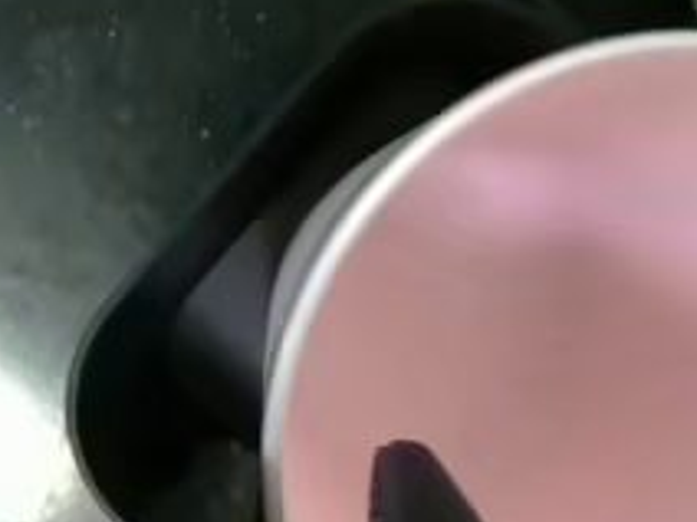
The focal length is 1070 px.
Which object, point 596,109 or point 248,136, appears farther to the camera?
point 248,136

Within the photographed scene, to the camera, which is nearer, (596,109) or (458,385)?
(596,109)

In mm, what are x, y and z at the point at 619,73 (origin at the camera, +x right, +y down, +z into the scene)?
(24, -17, 98)

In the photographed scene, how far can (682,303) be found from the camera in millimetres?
134

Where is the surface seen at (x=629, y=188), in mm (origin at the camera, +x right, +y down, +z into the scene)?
(32, -9, 127)

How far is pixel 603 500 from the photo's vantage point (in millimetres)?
139

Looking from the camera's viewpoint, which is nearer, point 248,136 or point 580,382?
point 580,382

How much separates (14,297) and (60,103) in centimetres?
3.4

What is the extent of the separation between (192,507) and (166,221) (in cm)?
9.6

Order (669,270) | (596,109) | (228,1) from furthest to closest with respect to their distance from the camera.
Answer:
(228,1), (669,270), (596,109)

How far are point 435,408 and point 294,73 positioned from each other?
0.212ft

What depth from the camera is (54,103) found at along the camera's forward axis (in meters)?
0.17

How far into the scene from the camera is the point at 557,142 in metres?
0.12

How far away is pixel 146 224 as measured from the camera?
7.04 inches

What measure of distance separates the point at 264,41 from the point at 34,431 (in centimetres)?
7.7

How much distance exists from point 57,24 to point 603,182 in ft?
0.32

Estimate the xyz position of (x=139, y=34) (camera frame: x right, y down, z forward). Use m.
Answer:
(-0.035, -0.038, 0.176)

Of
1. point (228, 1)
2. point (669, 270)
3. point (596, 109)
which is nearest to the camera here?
point (596, 109)

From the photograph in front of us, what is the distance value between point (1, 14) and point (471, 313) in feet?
0.31

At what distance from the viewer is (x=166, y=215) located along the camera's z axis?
179 mm

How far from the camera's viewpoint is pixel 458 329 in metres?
0.14

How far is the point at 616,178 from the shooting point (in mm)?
126

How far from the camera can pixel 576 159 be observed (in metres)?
0.12
